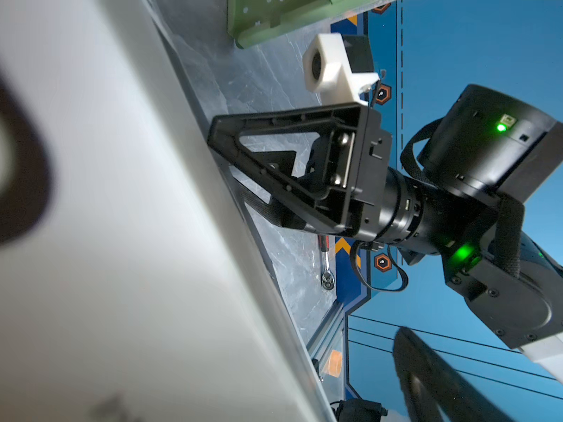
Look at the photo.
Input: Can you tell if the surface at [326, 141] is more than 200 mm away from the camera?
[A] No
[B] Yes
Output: [A]
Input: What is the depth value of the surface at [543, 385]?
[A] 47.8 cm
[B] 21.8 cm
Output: [A]
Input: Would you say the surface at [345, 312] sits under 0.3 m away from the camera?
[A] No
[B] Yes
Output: [A]
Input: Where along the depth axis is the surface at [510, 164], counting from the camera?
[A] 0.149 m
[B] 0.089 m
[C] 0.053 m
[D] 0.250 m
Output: [A]
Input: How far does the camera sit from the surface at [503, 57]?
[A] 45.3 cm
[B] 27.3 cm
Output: [A]
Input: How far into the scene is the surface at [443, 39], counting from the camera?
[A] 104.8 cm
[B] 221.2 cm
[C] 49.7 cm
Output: [C]
